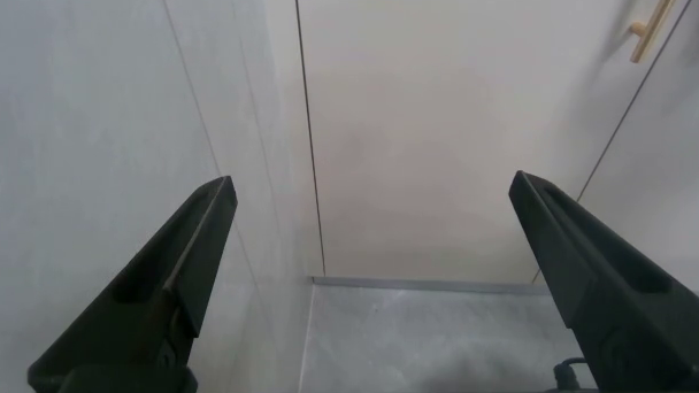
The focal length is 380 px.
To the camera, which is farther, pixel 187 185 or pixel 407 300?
pixel 407 300

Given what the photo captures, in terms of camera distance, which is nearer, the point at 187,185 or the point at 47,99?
the point at 47,99

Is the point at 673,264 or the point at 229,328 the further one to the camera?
the point at 673,264

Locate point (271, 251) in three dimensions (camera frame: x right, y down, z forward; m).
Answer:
(-0.108, 0.076, 0.518)

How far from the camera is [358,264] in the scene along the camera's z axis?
777 mm

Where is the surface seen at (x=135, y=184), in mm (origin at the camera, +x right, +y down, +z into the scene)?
(-142, -8, 246)

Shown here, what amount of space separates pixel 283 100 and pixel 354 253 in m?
0.347

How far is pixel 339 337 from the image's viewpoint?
0.713 metres

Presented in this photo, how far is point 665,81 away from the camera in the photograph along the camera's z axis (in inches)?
19.08

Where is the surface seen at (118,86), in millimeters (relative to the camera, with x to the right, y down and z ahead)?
(-143, -68, 230)

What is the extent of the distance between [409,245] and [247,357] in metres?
0.384

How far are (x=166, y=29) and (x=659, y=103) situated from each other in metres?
0.603

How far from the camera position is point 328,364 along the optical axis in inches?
26.65

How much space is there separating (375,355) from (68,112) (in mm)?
633

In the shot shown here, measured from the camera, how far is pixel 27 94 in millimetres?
170

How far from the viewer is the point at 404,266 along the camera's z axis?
773mm

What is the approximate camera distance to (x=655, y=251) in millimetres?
707

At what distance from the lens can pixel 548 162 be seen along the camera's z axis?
0.578 m

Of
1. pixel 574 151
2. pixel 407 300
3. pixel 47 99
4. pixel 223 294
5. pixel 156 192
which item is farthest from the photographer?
pixel 407 300

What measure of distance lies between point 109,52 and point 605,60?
0.533 m

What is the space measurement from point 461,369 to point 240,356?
43.6cm

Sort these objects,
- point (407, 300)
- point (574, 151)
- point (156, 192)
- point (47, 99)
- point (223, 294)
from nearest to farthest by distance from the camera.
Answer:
point (47, 99) < point (156, 192) < point (223, 294) < point (574, 151) < point (407, 300)

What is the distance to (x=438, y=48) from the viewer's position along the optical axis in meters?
0.468
